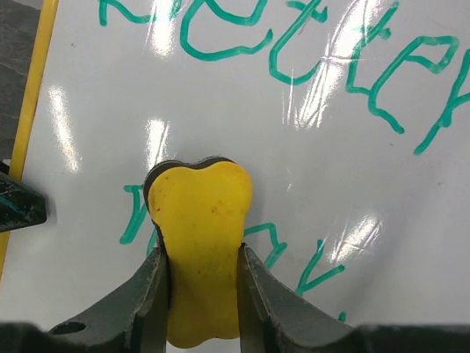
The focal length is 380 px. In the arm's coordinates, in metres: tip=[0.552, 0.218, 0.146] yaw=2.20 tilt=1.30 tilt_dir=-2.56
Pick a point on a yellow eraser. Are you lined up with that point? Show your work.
Yellow eraser: at (198, 197)
Spot straight below the gripper: (204, 255)
Gap right in the picture ≈ -0.006 m
Gap up in the picture ≈ 0.013 m
Picture right, in the arm's axes = (cos(yaw), sin(yaw)) = (cos(2.20), sin(2.20)) = (-0.589, 0.808)
Picture up, in the arm's axes = (-sin(yaw), cos(yaw)) = (-0.808, -0.589)
Move = gap right × picture right + gap up × picture up = -0.006 × (-0.589, 0.808) + 0.013 × (-0.808, -0.589) = (-0.007, -0.013) m
Goal = tip + move = (0.552, 0.218) + (-0.007, -0.013) = (0.545, 0.205) m
Length of the move = √((-0.007)² + (-0.013)²) = 0.015 m
Lined up (within 0.02 m)? 0.015 < 0.02, so yes
